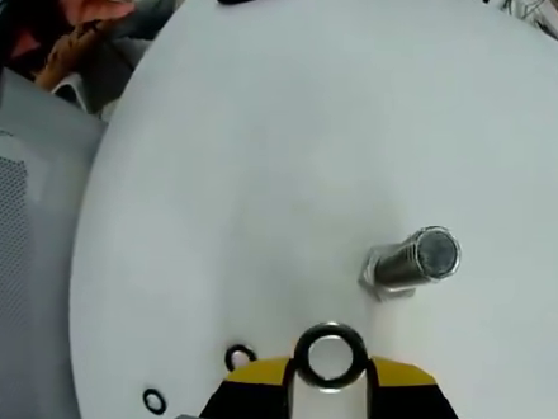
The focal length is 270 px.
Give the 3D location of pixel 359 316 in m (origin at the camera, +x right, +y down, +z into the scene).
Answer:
(0.042, 0.056, 0.129)

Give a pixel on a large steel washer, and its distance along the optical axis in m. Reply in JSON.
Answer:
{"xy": [329, 354], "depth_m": 0.124}

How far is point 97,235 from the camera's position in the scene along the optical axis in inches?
6.67

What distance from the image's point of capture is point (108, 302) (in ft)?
0.50

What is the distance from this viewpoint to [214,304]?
5.58 inches

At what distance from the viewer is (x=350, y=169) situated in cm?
15.7

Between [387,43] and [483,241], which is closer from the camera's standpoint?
[483,241]

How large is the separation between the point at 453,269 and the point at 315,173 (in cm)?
10.3

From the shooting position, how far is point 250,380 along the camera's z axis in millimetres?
76

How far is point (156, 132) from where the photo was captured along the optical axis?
19.0cm

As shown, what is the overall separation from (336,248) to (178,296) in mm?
97

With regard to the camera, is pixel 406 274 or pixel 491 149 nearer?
pixel 406 274

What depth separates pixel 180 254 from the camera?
154mm

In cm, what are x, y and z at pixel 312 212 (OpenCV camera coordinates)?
(1.9, 0.2, 15.1)

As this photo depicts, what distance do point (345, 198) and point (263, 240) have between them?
0.173ft

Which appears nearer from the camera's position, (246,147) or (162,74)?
(246,147)

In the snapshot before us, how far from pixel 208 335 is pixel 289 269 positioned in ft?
0.20

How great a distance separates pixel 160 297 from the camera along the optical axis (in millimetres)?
147
